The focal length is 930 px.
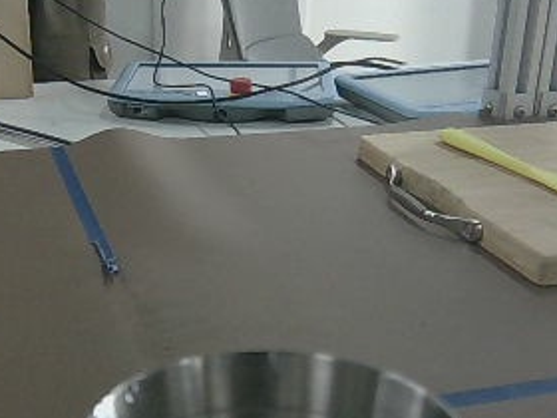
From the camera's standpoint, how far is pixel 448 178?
604 millimetres

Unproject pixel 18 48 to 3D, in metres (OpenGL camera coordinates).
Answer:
(-0.336, 0.208, -1.182)

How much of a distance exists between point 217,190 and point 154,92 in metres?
0.599

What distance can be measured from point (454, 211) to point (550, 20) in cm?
27.3

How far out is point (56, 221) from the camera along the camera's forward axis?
0.556m

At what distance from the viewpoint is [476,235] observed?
0.543 m

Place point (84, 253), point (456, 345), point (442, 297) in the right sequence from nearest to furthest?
point (456, 345)
point (442, 297)
point (84, 253)

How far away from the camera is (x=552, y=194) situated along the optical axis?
1.905 ft

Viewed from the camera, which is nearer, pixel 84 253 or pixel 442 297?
pixel 442 297

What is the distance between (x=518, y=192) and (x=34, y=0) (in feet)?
3.959

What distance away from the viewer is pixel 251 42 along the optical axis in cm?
228.1

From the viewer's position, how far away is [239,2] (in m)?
2.240

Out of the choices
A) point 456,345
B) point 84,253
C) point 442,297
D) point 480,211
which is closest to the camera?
point 456,345

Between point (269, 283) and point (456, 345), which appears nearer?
point (456, 345)

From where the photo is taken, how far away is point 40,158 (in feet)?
2.214

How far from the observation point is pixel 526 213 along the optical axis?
0.550m

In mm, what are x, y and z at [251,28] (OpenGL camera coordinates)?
(-67, 440, -2287)

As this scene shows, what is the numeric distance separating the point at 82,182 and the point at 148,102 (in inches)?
21.63

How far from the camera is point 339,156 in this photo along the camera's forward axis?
703 millimetres

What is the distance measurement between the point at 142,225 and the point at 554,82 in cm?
40.5

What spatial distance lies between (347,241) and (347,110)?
71.3cm

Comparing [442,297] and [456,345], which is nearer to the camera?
[456,345]

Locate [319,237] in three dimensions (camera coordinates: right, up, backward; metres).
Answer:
(0.024, -0.017, -0.549)
